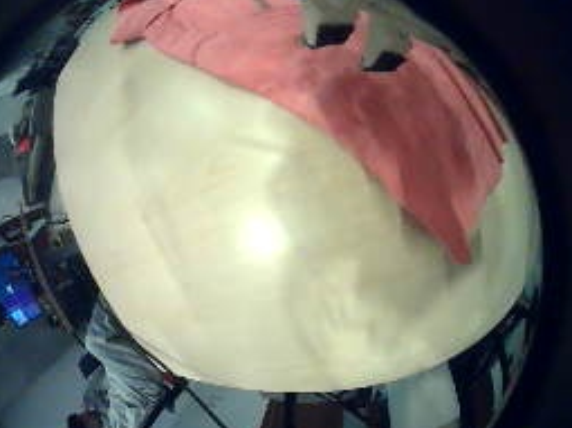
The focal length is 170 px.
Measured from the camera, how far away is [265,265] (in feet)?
0.339

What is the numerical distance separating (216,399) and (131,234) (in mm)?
1947

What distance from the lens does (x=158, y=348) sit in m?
0.144

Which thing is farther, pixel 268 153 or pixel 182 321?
pixel 182 321

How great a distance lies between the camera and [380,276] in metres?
0.097

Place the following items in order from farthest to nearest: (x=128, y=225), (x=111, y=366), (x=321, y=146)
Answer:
(x=111, y=366) > (x=128, y=225) > (x=321, y=146)

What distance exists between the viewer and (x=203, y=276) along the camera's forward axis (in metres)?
0.111

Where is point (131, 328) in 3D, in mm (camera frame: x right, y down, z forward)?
(-239, 171, 146)

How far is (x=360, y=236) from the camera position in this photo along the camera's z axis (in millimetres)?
95

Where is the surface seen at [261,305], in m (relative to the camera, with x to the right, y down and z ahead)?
(-0.016, 0.066, 0.109)

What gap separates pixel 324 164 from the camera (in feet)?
0.301

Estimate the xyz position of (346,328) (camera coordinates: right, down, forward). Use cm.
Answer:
(4.9, 7.9, 10.5)

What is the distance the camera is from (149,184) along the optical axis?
0.338ft

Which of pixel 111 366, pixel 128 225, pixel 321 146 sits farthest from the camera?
pixel 111 366

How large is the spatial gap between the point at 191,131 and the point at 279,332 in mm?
160

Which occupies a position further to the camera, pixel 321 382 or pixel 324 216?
pixel 321 382

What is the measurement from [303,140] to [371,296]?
0.102 meters

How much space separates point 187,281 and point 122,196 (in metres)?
0.101

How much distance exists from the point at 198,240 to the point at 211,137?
69 mm

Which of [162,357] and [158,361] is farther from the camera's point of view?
[162,357]

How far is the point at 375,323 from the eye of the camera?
0.334 ft

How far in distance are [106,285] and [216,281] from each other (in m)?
0.210

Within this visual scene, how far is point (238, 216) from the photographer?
0.100 meters
